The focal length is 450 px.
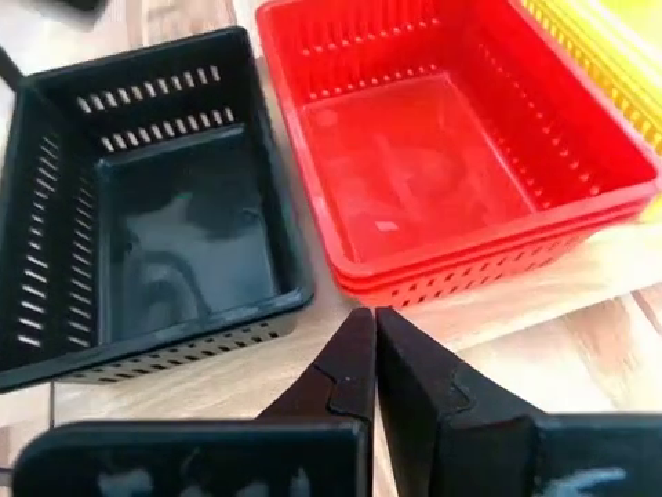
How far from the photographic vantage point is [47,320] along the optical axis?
0.174 m

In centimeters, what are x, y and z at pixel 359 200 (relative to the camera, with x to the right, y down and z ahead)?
(1.4, -2.4, 22.4)

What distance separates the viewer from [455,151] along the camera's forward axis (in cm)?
23.2

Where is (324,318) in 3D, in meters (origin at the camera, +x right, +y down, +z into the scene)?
(-0.003, 0.031, 0.199)

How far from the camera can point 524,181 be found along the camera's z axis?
0.210 m

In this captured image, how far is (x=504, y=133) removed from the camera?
0.718 ft

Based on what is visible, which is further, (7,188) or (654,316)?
(654,316)

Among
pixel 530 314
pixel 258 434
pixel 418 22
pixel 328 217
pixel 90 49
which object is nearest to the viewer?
pixel 258 434

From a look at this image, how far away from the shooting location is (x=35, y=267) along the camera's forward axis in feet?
0.578

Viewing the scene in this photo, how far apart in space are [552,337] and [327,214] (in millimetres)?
160

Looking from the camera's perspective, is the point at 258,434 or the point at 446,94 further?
the point at 446,94

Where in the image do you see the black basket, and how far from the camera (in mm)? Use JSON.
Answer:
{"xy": [133, 207], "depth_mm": 243}

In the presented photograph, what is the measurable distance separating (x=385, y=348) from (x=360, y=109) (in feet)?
0.626

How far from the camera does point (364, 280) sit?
0.446 feet

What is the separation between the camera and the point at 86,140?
0.793 ft

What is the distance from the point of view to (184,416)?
187 millimetres

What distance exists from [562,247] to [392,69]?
0.140 metres

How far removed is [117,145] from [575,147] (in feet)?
0.748
